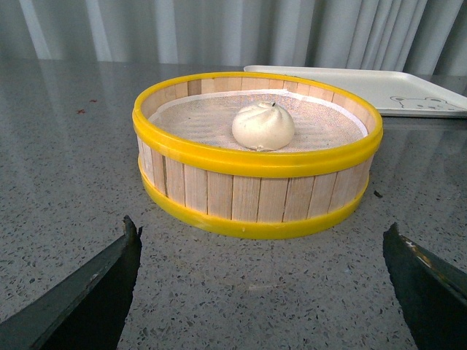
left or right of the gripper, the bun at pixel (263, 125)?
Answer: Right, that's it.
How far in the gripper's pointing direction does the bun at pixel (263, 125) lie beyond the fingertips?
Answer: Something like 0.170 m.
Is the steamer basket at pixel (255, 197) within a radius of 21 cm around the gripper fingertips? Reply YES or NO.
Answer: YES
